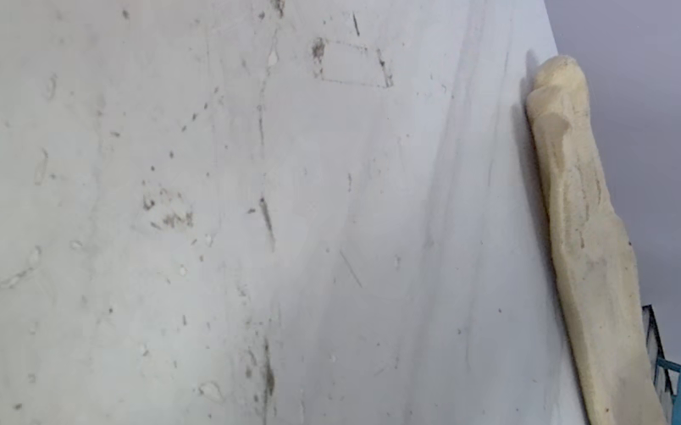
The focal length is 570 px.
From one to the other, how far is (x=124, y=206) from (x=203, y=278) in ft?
0.081

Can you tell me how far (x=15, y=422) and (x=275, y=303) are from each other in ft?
0.243

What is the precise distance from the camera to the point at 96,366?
93mm

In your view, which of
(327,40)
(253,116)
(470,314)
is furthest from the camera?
(470,314)

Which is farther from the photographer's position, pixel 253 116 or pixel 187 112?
pixel 253 116

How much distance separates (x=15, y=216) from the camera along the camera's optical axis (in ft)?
0.283

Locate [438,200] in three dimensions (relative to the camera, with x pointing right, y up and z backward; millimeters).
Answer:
(34, 3, -245)

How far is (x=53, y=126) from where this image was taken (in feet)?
0.320

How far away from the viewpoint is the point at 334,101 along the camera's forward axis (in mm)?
191

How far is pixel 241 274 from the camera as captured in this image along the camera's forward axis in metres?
0.134

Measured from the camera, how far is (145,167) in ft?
0.378

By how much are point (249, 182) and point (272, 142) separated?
0.017 meters

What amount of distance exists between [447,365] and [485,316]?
4.8cm

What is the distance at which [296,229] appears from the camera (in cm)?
15.8

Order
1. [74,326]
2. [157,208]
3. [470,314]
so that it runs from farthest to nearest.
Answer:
[470,314]
[157,208]
[74,326]

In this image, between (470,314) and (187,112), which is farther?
(470,314)

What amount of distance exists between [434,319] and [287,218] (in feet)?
0.283

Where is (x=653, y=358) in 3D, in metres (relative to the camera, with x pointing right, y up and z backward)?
(0.259, -0.125, -0.585)

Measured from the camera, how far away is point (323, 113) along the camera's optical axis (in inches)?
7.24

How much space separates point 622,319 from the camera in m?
0.427

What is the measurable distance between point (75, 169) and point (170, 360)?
1.56 inches

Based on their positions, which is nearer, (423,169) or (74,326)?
(74,326)

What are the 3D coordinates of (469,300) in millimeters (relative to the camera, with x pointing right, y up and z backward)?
(48, -34, -252)
